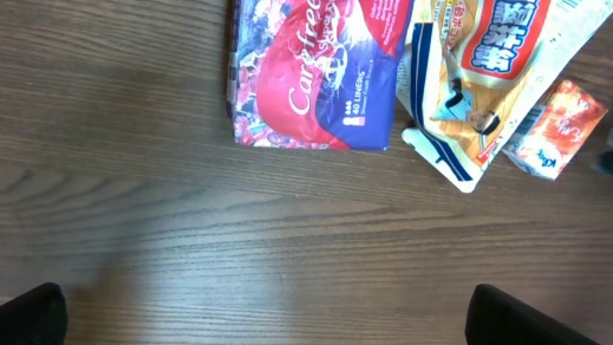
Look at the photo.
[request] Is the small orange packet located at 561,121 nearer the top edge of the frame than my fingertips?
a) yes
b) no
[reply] a)
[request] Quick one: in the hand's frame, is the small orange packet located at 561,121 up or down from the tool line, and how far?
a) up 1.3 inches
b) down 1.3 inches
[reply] b)
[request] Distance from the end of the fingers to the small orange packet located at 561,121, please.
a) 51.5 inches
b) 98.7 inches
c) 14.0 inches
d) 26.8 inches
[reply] c)
